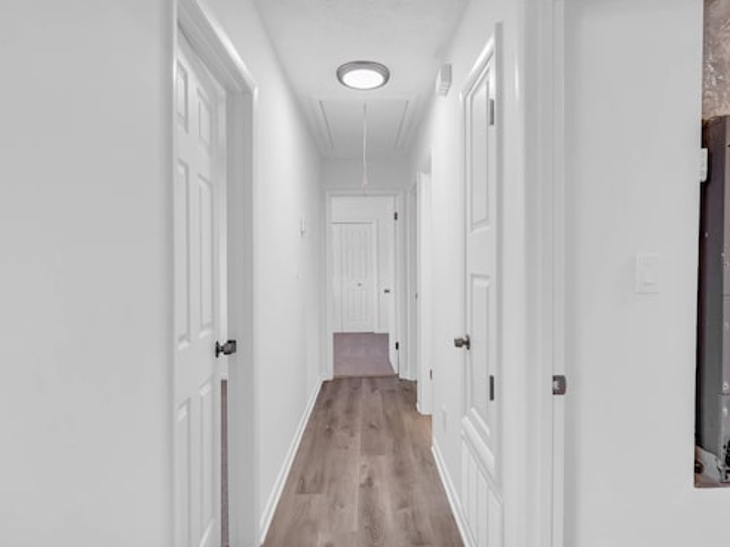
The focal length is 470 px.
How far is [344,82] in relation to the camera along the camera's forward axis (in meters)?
2.98

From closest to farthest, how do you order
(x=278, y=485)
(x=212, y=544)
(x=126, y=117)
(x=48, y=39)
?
(x=48, y=39)
(x=126, y=117)
(x=212, y=544)
(x=278, y=485)

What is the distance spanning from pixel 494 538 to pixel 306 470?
1.50 metres

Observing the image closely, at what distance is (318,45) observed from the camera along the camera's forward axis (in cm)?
255

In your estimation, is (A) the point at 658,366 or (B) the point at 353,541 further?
(B) the point at 353,541

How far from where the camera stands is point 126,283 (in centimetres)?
107

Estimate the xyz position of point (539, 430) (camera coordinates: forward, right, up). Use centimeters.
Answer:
(130, 49, -44)

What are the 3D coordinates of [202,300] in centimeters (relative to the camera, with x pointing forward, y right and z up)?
(172, -57, -10)

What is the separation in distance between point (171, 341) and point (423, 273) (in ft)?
9.34

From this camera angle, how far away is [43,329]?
0.82 m

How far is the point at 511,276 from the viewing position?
143 centimetres

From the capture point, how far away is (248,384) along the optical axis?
199 cm

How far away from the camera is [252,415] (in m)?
1.98

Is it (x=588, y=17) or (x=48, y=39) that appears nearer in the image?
(x=48, y=39)

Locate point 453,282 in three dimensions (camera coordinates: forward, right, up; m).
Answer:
(2.41, 0.45, -0.05)

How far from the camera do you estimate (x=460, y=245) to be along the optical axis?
7.14ft

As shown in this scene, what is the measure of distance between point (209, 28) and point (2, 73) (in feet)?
2.98

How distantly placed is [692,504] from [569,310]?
72 cm

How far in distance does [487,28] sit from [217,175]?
116 cm

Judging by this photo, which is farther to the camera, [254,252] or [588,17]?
[254,252]

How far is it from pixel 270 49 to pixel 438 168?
3.74 ft

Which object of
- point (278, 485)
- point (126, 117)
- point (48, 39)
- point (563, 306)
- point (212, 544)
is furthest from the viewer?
point (278, 485)

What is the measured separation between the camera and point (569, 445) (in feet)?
4.47
